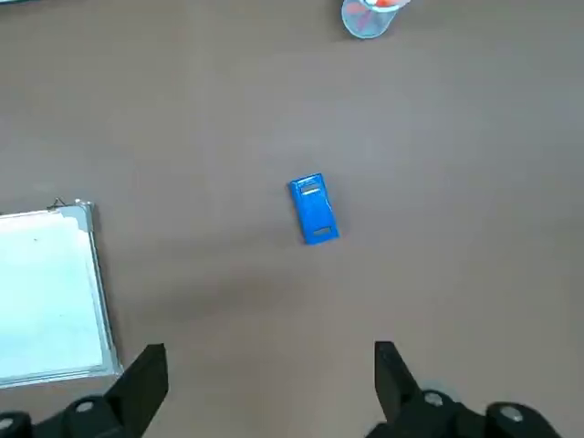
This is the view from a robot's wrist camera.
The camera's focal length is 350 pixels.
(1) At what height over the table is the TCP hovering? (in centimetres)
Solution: about 44.3 centimeters
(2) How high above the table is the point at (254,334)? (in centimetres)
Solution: about 0.0 centimeters
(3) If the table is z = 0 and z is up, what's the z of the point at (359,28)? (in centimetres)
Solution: about 2.0 centimeters
